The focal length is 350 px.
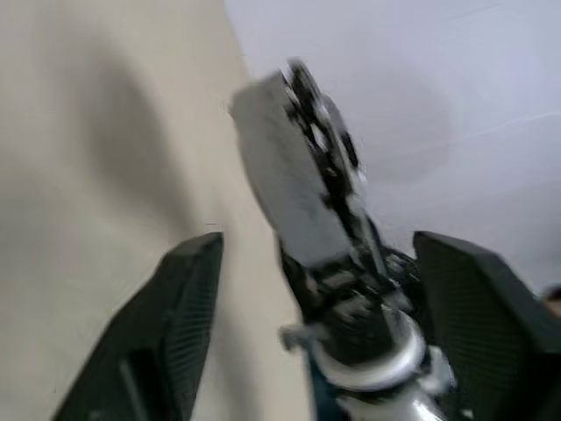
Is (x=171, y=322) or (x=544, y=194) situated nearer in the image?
(x=171, y=322)

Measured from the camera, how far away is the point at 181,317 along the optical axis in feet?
0.214

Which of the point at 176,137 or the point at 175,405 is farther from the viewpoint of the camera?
the point at 176,137

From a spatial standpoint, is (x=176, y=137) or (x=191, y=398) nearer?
(x=191, y=398)

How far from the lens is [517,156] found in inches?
32.74

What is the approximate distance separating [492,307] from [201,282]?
5.9cm

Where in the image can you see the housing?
(285, 180)

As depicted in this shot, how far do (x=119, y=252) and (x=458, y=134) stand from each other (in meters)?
0.837

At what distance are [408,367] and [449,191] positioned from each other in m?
0.803

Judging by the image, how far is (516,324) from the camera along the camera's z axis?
0.199 ft

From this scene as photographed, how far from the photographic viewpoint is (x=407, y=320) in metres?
0.188

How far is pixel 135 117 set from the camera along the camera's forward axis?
211 mm

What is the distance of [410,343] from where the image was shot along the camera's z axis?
0.615 ft

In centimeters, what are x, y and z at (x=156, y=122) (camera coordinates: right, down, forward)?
(-8.4, -6.1, 23.4)

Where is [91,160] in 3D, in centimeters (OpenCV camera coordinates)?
(-9.0, -2.4, 16.4)

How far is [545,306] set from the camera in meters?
0.063

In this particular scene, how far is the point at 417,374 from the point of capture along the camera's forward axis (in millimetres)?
194

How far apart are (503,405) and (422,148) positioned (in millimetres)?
842
